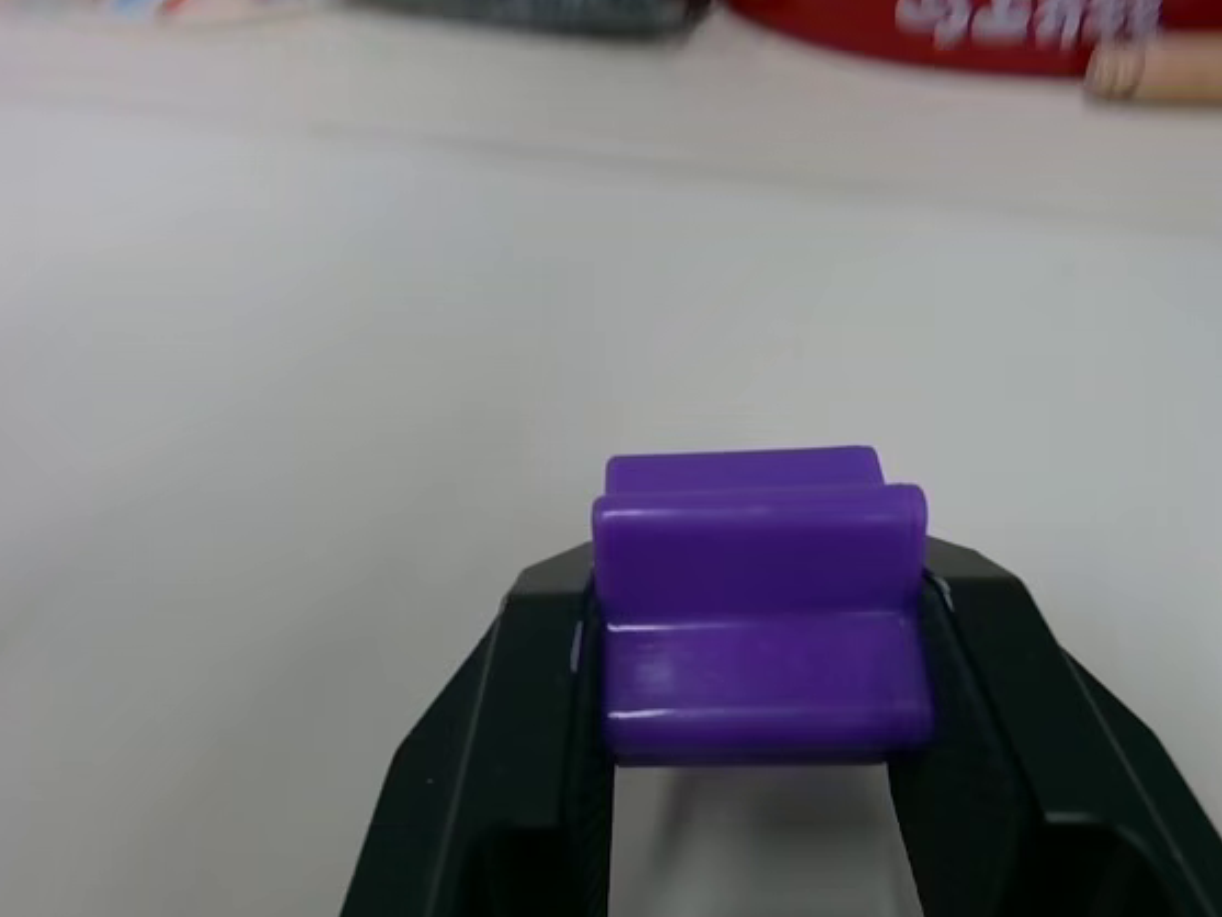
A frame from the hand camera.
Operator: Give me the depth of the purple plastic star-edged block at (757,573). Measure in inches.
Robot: 3.1 inches
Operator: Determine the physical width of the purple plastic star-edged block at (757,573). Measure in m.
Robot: 0.029 metres
